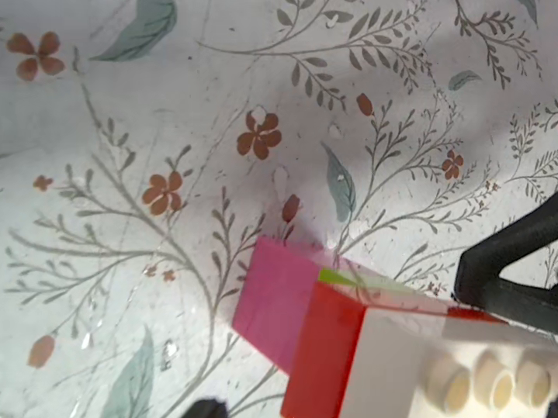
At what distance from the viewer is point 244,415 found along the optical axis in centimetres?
20.1

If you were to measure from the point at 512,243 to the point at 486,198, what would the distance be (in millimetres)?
111

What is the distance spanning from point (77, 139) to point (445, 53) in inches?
5.97

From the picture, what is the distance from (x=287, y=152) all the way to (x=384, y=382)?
99 mm

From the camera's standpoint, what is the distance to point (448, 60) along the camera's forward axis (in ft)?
0.738

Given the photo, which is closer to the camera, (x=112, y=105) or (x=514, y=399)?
(x=514, y=399)

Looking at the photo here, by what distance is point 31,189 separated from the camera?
0.503 ft

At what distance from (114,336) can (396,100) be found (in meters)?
0.128

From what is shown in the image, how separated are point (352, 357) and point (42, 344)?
87 millimetres

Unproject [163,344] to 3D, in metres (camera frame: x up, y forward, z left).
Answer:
(-0.037, 0.180, 0.033)

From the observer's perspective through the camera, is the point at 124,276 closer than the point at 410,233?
Yes

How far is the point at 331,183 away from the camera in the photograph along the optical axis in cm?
20.4

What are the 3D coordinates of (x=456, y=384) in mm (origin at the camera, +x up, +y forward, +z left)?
(-32, 103, -35)

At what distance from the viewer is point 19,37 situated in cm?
14.5

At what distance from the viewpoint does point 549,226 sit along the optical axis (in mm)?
150

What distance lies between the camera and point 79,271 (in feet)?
0.535

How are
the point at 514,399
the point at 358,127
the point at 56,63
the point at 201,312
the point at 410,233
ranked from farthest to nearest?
1. the point at 410,233
2. the point at 358,127
3. the point at 201,312
4. the point at 56,63
5. the point at 514,399

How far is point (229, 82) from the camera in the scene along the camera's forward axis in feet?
0.575

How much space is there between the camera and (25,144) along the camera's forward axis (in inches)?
5.94

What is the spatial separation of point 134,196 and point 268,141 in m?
0.045

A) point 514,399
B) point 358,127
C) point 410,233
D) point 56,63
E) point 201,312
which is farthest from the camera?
point 410,233

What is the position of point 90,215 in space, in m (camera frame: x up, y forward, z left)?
(0.000, 0.162, 0.050)

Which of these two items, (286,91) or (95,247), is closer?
(95,247)
